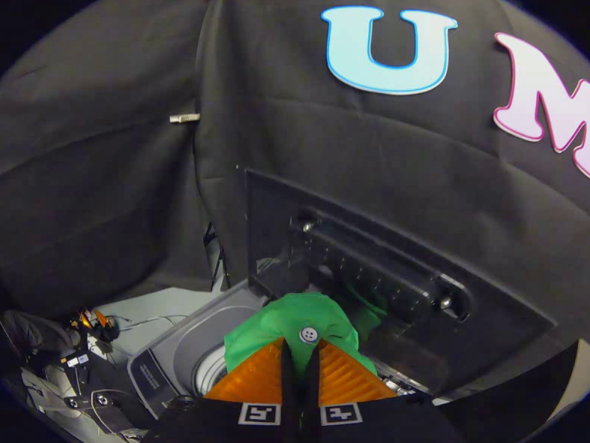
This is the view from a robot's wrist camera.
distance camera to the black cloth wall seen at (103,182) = 70cm.
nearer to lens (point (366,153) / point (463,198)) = Point (463,198).
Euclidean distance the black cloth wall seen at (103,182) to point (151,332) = 85cm.
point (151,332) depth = 96cm.
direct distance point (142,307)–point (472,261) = 147cm.
